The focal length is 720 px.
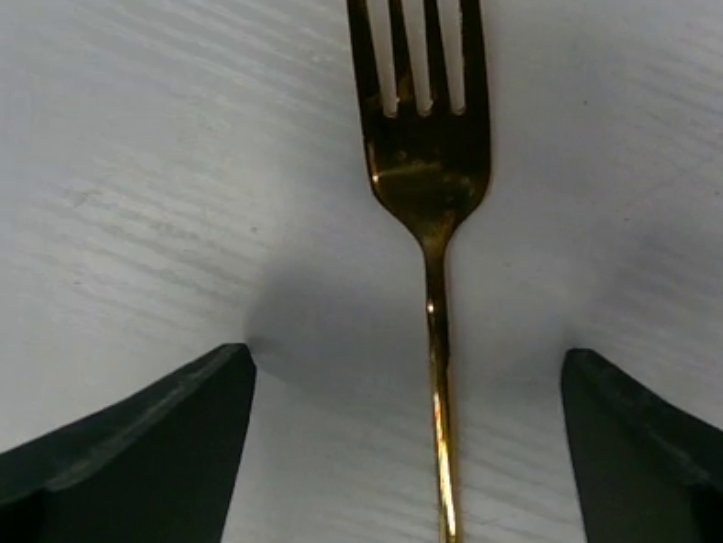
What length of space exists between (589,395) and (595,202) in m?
0.04

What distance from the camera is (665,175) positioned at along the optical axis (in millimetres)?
129

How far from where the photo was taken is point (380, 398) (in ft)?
0.51

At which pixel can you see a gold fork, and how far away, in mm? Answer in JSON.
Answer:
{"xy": [428, 160], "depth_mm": 132}

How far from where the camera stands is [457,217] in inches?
5.35

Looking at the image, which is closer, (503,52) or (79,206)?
(503,52)

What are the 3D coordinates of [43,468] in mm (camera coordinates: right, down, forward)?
(-37, 23, 86)

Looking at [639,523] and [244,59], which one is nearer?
[639,523]

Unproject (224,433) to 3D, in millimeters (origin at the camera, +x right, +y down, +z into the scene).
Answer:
(-25, 29, 132)

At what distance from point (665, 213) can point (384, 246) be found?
0.05 meters

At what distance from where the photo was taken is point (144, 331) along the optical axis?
6.19 inches

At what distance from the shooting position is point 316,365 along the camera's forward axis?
0.15 meters

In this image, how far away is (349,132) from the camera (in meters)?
0.13

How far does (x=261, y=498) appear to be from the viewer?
0.17 meters

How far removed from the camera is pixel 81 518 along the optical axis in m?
0.08

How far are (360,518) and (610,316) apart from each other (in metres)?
0.08

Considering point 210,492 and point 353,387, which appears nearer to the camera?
point 210,492

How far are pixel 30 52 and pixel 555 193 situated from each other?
100 millimetres
